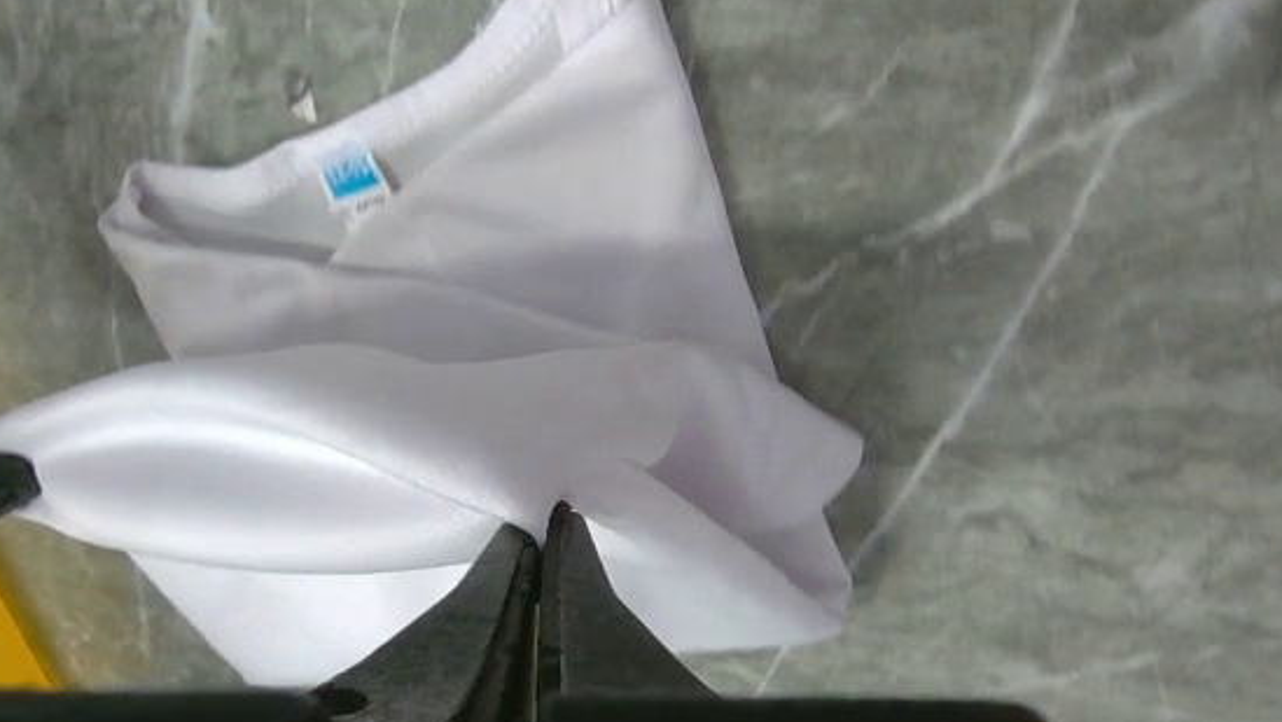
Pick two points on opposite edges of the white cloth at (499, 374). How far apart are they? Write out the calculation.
True size ≈ 19.9 cm
Endpoints: (114, 548), (738, 267)
Size in pixels = √((738 − 114)² + (548 − 267)²) = 684 px
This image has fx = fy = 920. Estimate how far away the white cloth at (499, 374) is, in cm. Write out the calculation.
Depth = focal length × true size ÷ size in pixels = 920 × 19.9 ÷ 684 = 26.8 cm
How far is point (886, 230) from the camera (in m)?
0.230
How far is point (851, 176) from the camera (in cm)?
22.7
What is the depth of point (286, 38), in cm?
27.0
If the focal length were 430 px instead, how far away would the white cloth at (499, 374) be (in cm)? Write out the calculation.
Depth = focal length × true size ÷ size in pixels = 430 × 19.9 ÷ 684 = 12.5 cm
